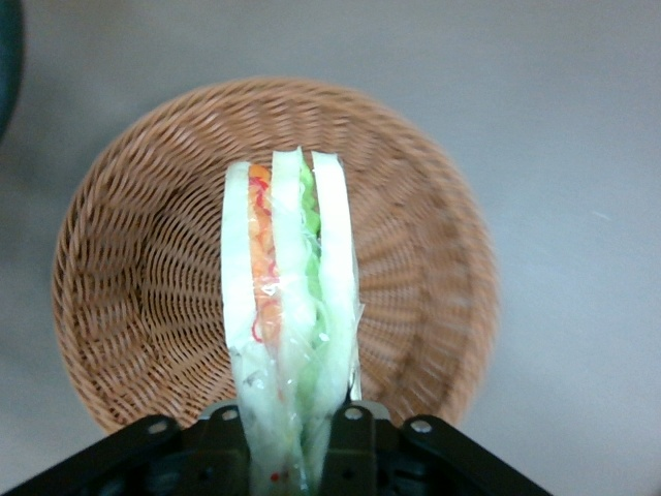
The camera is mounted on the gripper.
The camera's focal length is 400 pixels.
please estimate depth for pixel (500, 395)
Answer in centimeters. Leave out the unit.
33.0
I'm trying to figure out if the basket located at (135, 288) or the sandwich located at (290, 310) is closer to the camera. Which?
sandwich
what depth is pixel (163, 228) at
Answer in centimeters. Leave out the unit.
29.9
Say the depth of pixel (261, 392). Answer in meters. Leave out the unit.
0.114
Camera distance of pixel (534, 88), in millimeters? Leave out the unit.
299
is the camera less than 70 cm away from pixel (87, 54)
yes
